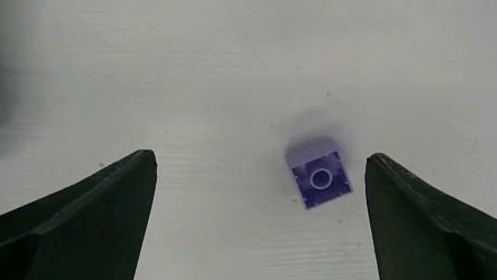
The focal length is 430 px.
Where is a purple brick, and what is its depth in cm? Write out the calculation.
Pixel: (315, 163)
Edge pixels: (308, 143), (330, 199)
Size in the image = √((330 - 308)² + (199 - 143)²) = 60 px
Physical size ≈ 3.8 cm
Depth = focal length × physical size / size in the image = 430 × 3.8 / 60 = 27.2 cm
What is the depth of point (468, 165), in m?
0.293
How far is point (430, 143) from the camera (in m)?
0.284
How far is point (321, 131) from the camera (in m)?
0.272
